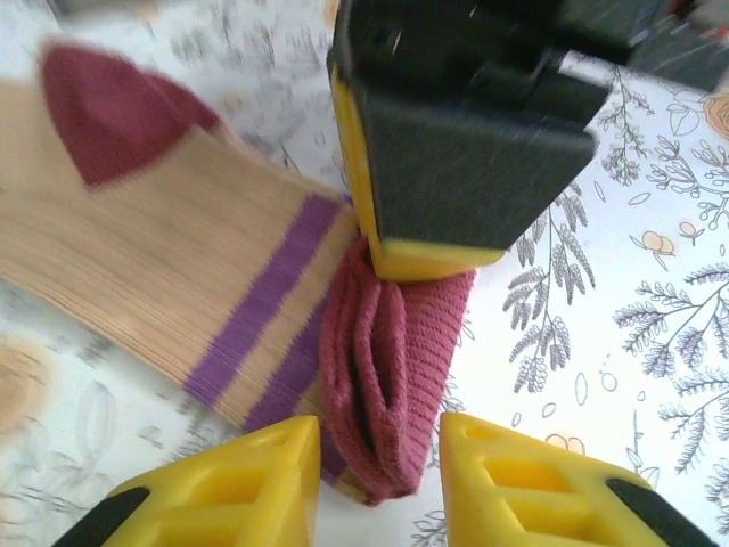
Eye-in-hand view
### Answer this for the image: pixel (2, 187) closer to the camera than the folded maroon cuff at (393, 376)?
No

